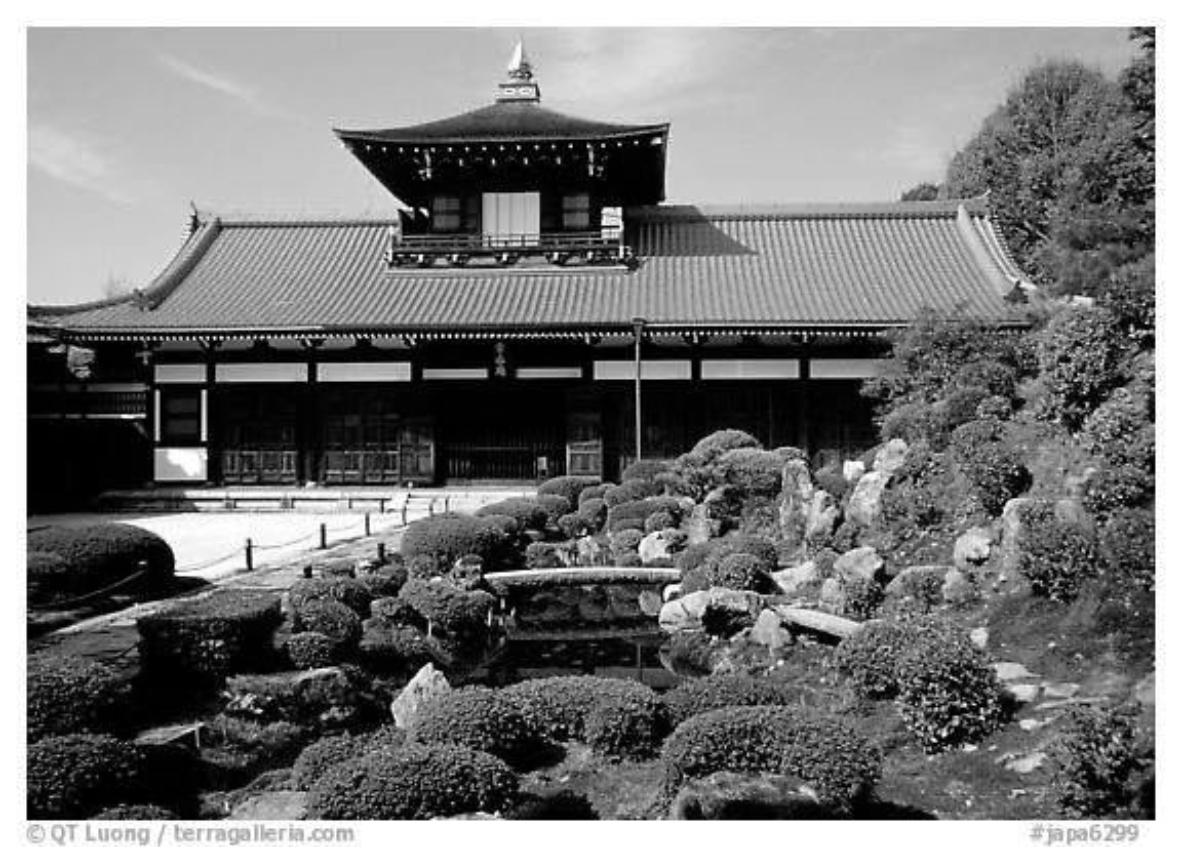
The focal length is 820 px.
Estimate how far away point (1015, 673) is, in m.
7.02
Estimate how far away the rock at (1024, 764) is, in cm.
577.9
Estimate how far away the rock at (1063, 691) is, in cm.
653.9
